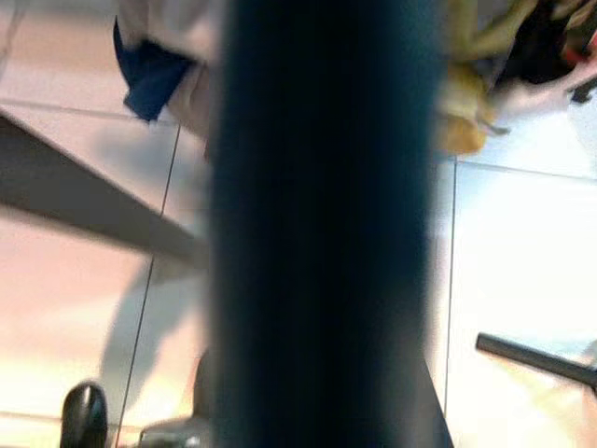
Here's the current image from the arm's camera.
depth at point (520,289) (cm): 66.2
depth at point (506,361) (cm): 64.7
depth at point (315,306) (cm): 7.8
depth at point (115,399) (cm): 62.2
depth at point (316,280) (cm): 7.9
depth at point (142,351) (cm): 63.3
